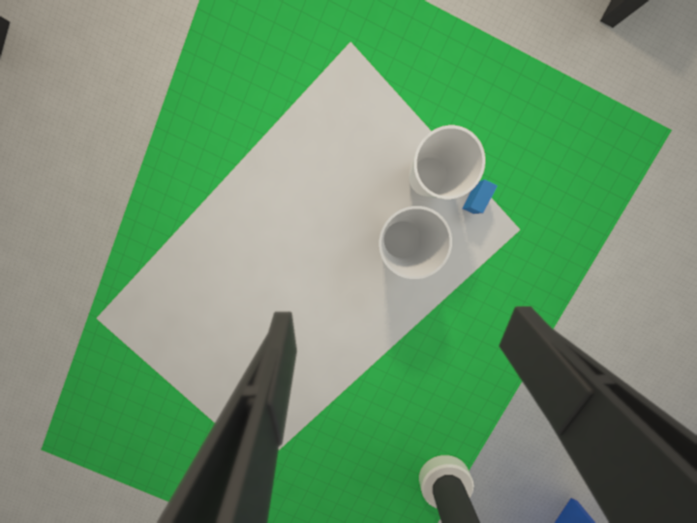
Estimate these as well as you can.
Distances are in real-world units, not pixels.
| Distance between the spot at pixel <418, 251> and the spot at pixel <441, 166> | 13.4 cm |
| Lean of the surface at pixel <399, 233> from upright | 90° |
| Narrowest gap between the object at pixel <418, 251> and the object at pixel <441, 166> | 1.7 cm |
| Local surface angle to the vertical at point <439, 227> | 9° |
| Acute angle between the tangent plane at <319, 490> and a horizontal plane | 0° |
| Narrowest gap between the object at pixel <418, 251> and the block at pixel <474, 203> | 6.7 cm |
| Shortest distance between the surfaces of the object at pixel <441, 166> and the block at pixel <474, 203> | 3.5 cm |
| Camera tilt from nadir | 7° |
